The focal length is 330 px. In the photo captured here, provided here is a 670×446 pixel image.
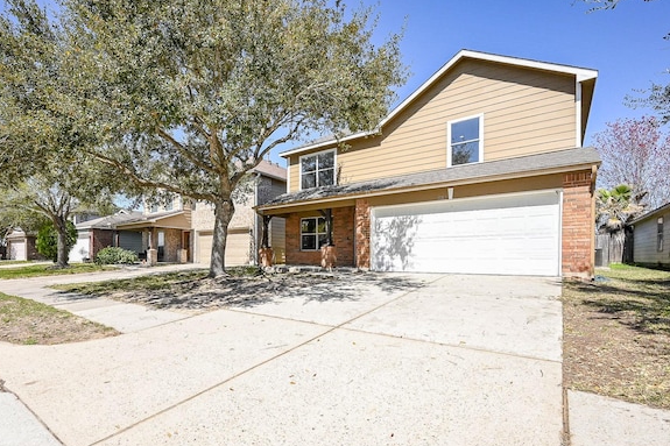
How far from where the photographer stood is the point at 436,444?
7.03 ft

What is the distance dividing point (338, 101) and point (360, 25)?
2.99m

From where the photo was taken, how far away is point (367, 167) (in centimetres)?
1381

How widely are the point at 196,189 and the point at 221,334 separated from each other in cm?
885

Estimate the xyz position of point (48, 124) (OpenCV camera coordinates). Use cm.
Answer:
(-556, -192, 648)

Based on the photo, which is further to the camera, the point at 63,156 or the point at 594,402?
the point at 63,156

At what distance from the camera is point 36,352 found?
168 inches

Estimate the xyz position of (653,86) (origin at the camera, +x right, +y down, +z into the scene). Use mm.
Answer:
(7832, -3359, 8145)

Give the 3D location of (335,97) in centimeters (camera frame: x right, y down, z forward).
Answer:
(0, -298, 786)

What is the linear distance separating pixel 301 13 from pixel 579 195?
27.5ft

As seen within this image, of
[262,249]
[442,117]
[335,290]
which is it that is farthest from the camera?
[262,249]

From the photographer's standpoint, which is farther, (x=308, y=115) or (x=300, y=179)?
(x=300, y=179)

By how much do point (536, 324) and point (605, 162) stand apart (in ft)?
85.2

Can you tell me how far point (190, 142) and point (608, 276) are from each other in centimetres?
1375

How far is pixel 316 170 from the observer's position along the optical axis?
15279 millimetres

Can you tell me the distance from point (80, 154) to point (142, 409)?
6648mm

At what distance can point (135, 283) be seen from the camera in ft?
35.0

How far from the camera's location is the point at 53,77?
769 centimetres

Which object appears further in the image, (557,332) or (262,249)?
(262,249)

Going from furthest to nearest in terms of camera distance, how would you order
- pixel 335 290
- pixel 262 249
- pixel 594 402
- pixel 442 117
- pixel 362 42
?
pixel 262 249
pixel 442 117
pixel 362 42
pixel 335 290
pixel 594 402

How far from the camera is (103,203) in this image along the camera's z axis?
1377 centimetres

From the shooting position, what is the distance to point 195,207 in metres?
20.8

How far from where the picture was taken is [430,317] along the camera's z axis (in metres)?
5.08
